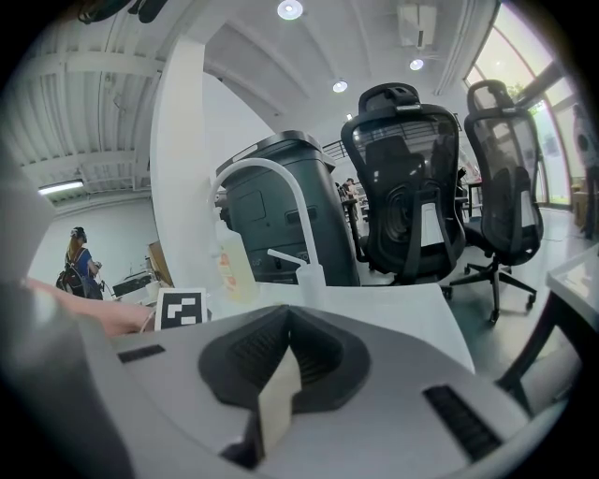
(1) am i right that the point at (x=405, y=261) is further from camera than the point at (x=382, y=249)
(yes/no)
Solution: No.
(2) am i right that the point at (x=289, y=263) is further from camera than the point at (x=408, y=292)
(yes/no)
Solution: Yes.
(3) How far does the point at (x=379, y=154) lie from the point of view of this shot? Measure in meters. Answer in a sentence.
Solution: The depth is 0.443 m.
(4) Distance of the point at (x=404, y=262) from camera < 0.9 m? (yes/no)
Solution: Yes.
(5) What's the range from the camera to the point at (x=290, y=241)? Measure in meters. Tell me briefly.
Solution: Somewhere near 0.560 m.
